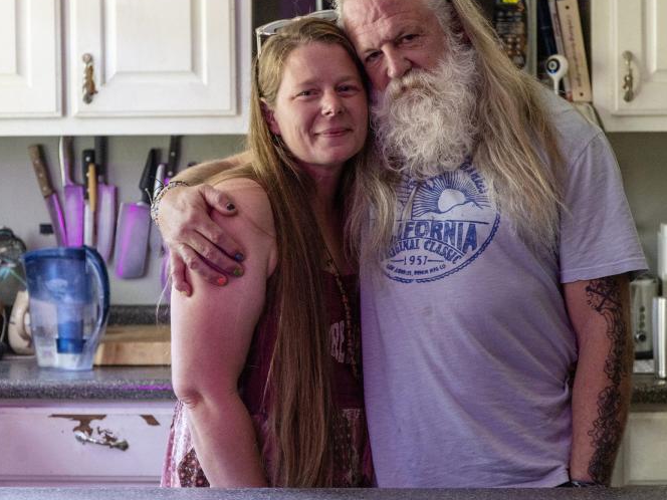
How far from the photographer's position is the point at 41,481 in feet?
8.65

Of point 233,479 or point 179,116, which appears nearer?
point 233,479

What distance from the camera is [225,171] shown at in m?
1.71

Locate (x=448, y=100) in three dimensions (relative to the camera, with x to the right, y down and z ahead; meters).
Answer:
(0.18, -0.24, 1.73)

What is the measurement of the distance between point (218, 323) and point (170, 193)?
257mm

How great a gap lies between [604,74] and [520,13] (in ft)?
0.86

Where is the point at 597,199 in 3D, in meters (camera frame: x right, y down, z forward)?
(0.40, -0.08, 1.66)

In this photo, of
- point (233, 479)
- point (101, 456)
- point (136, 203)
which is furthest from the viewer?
point (136, 203)

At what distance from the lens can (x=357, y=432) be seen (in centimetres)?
166

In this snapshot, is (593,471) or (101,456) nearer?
(593,471)

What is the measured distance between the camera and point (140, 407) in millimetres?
2606

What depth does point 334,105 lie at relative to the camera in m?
1.61

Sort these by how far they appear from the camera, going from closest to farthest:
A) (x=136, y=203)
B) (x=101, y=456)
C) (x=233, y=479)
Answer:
(x=233, y=479), (x=101, y=456), (x=136, y=203)

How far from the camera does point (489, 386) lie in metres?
1.59

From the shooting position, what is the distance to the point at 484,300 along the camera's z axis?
1.61 meters

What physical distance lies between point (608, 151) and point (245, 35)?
130 cm

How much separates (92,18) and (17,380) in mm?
911

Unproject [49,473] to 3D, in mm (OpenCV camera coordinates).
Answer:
(-670, 528, 2623)

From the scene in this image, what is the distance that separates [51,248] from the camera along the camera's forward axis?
9.66 feet

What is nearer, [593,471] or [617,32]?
[593,471]

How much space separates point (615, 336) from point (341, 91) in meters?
0.56

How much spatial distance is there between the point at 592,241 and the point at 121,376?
4.55ft

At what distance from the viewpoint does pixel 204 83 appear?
2.74 metres
